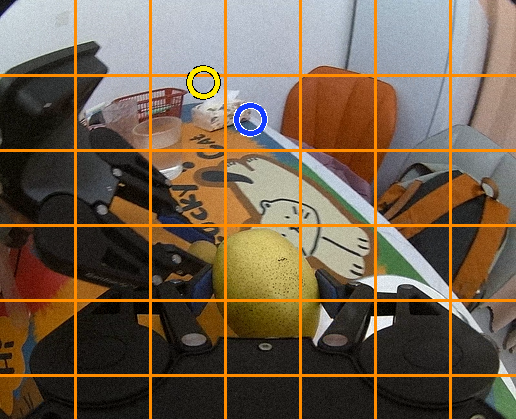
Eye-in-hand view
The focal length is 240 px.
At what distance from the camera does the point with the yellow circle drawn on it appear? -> 772 millimetres
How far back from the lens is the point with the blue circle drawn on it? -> 667 millimetres
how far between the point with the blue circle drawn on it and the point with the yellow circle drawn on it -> 295 millimetres
